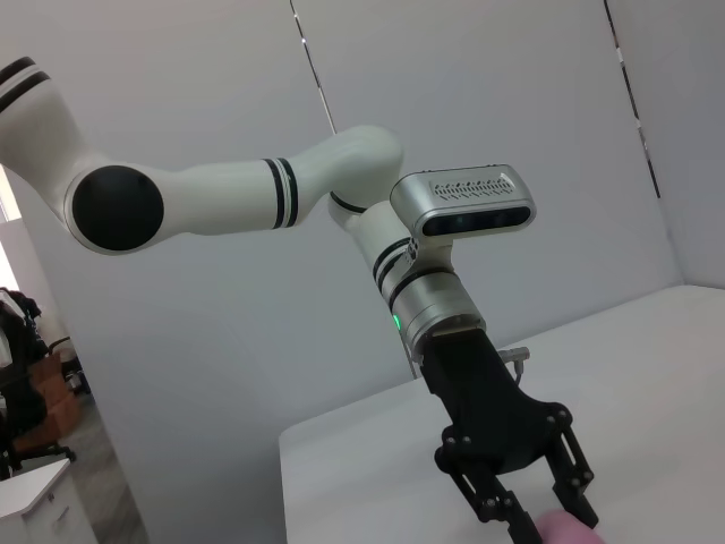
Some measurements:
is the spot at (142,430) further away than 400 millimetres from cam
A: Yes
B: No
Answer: A
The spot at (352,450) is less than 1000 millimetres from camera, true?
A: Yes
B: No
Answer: A
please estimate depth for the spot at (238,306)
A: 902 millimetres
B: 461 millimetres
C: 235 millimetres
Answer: A
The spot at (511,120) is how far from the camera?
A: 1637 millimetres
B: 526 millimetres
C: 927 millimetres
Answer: C
